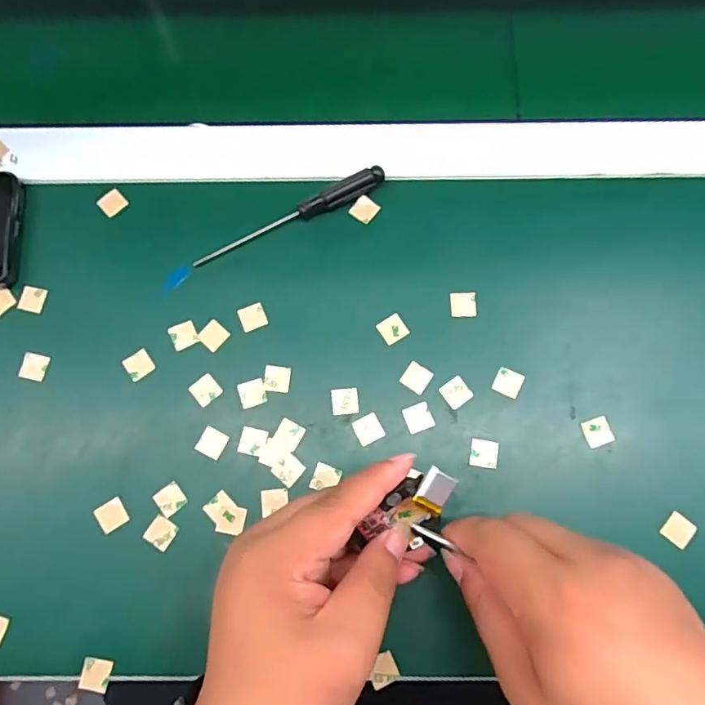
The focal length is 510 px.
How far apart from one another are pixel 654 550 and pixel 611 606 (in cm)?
12.3

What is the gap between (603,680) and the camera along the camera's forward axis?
186 millimetres

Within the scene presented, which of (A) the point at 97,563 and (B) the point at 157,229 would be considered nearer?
(A) the point at 97,563

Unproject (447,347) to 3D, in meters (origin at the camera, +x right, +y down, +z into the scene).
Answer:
(0.059, -0.003, 0.318)

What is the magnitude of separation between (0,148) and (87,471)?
0.230 meters

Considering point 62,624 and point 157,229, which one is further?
point 157,229

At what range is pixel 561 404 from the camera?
0.309 meters

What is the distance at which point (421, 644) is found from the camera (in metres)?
0.285

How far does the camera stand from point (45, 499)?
301 millimetres

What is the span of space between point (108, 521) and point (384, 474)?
16.8cm

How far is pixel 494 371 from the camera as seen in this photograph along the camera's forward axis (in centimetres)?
31.4

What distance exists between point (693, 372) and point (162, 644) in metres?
0.347

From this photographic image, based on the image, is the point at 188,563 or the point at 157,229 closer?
the point at 188,563

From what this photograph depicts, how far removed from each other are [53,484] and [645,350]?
365 mm

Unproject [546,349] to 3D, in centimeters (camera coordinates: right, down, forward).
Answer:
(11.9, -0.2, 31.7)

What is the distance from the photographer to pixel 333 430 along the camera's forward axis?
1.005ft

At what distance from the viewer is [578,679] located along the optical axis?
0.189 meters

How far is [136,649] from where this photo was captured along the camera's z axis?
0.283m

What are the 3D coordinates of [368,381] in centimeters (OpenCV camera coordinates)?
(0.9, 1.8, 31.2)

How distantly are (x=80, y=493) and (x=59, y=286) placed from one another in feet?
0.435

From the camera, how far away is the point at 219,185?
13.32 inches
